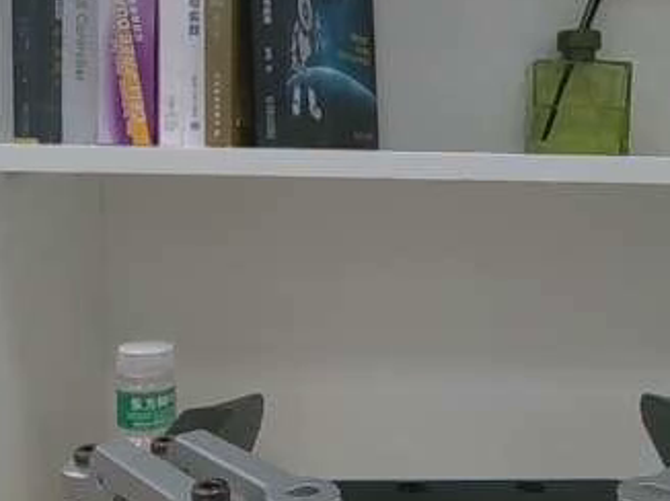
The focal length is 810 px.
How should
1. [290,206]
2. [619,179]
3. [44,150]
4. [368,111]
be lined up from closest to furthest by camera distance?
[619,179] → [44,150] → [368,111] → [290,206]

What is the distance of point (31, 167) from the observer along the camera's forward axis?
54.8cm

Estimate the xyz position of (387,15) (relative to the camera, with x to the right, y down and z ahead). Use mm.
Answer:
(49, -218, 744)

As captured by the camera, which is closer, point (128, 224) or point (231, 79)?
point (231, 79)

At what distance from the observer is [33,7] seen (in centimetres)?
58.8

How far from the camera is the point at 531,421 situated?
785 millimetres

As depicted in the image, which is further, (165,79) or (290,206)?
(290,206)

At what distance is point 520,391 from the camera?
782 mm

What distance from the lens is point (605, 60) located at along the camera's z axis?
745 mm

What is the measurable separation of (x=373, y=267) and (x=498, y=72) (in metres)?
0.219

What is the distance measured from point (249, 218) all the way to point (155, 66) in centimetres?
21.4

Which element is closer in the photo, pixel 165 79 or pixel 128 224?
pixel 165 79

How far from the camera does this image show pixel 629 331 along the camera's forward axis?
77.0 cm

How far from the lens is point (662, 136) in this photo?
0.748m

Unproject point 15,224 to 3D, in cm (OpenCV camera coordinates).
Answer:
(-22.7, -1.9, 60.1)

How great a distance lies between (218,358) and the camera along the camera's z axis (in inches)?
31.25

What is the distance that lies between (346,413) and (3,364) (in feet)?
1.075

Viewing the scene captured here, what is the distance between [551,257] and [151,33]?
1.362ft

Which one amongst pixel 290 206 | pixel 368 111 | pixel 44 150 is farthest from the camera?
pixel 290 206

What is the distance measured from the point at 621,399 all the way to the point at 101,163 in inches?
21.01

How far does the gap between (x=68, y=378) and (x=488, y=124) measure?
0.434m

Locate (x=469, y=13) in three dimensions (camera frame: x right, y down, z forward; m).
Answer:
(0.126, -0.222, 0.742)

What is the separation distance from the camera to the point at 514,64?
0.746 m
